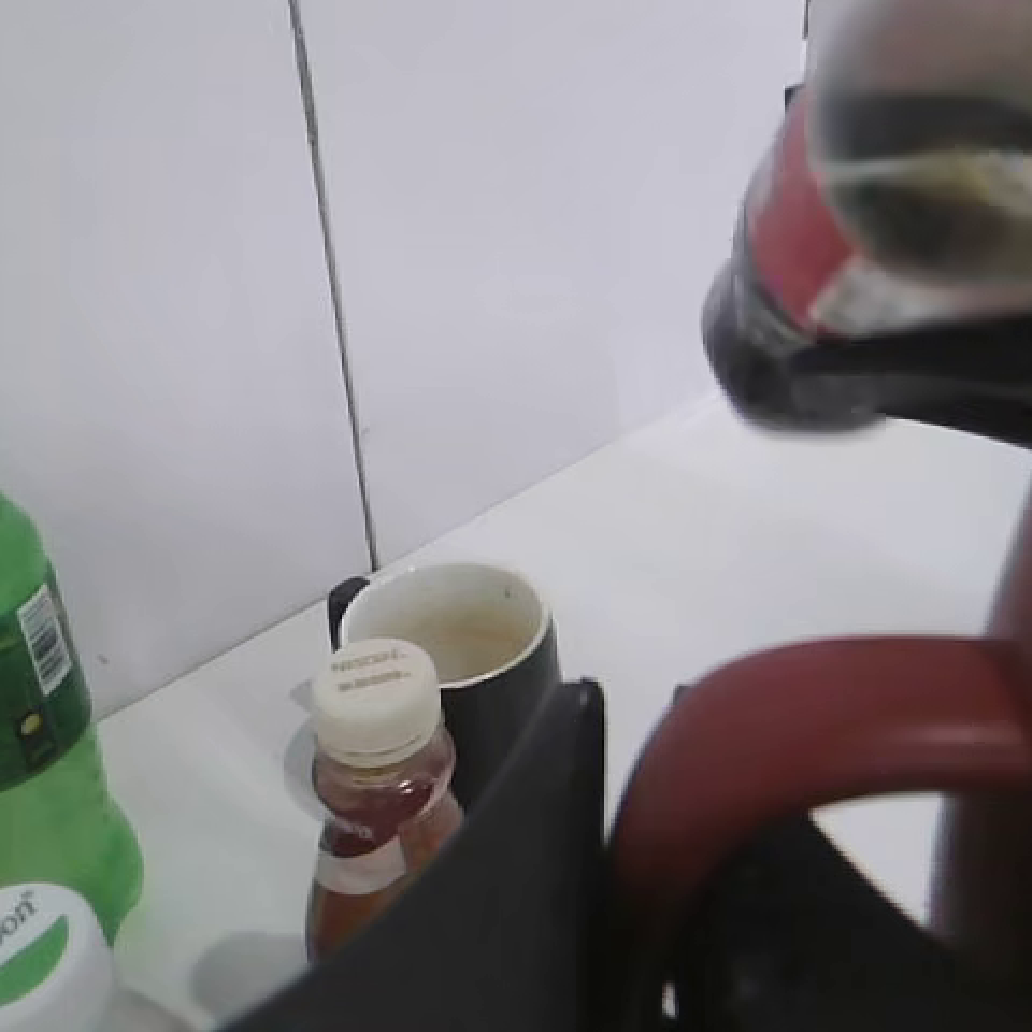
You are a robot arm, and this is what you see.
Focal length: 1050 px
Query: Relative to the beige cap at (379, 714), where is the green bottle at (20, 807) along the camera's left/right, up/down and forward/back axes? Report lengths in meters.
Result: Left: 0.128 m, then down: 0.044 m, then forward: 0.068 m
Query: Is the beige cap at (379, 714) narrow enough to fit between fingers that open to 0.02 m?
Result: Nope
